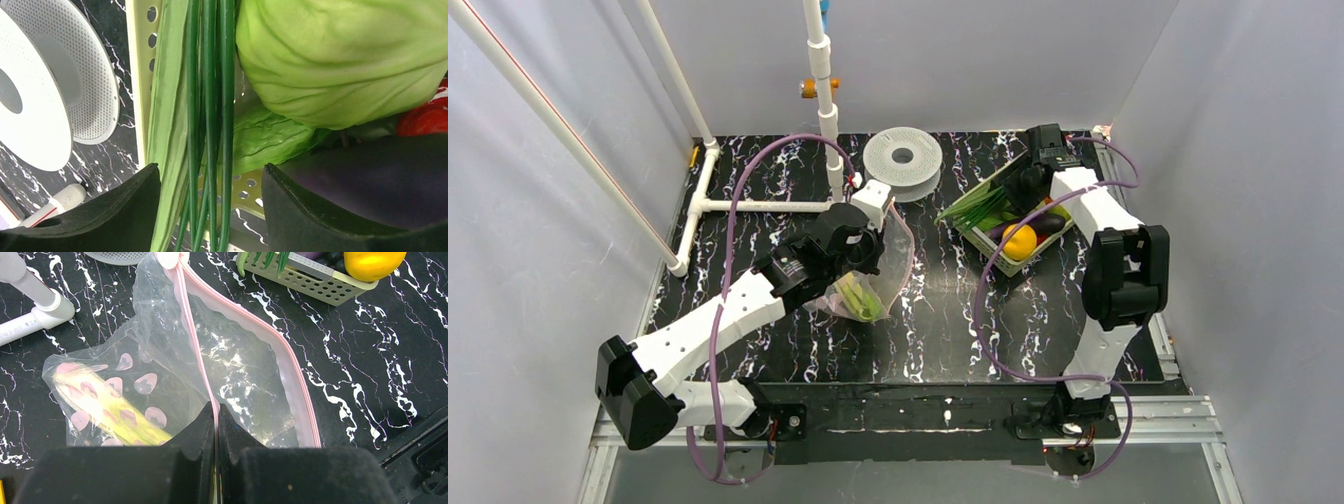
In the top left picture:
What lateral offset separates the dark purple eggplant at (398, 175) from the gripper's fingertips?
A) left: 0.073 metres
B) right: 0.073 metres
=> B) right: 0.073 metres
